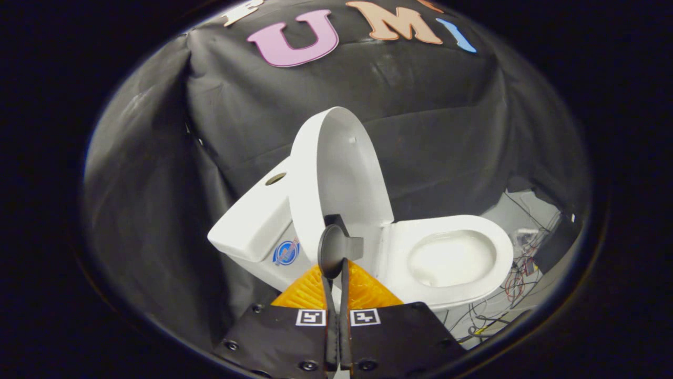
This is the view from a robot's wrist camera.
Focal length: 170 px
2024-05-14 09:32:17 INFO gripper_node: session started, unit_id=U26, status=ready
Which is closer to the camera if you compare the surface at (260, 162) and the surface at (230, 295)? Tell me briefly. Should be the surface at (230, 295).
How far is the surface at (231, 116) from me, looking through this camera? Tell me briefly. Approximately 439 millimeters.
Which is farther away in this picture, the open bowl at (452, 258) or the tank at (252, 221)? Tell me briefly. Farther: the open bowl
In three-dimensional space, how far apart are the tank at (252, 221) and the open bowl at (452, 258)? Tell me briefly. About 566 millimeters.
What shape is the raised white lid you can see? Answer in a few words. A rounded oval
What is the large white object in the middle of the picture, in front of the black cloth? A toilet
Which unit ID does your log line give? The log line gives the unit ID as U26.
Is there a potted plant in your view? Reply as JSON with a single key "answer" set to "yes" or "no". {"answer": "no"}
